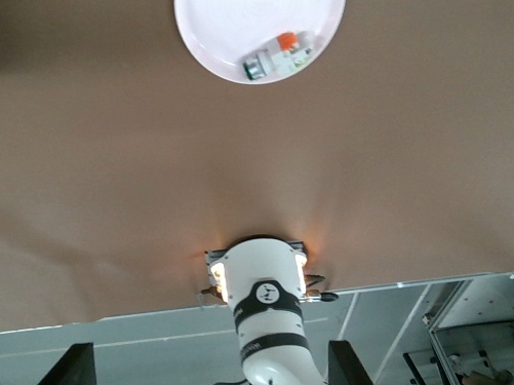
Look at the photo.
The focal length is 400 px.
How far left or right of the fingertips is the white plate near x=234, y=1?
10 mm to the right
What distance separates the white plate near x=234, y=1 from the camera?
435 mm
